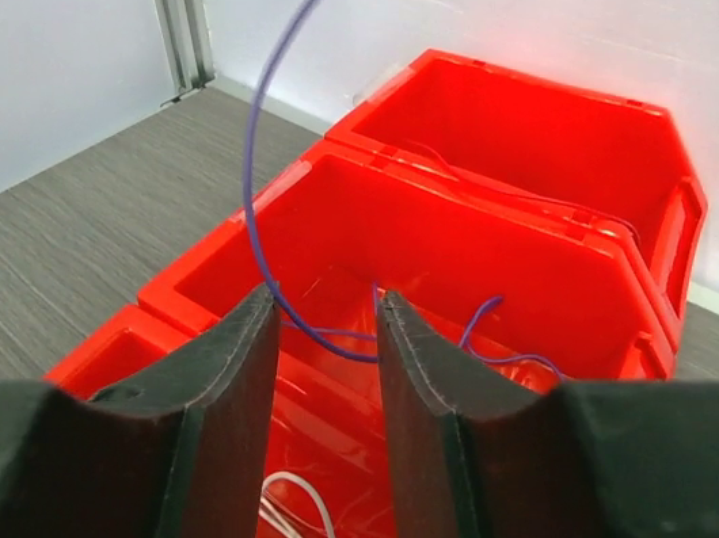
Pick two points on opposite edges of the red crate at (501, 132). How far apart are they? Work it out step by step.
Real size ~ 17.3 cm
Edge pixels: (406, 70), (695, 244)
Size in pixels = sqrt((695 - 406)**2 + (244 - 70)**2) = 337 px
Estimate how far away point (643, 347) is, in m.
0.21
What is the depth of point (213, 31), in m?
0.48
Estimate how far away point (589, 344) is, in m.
0.23
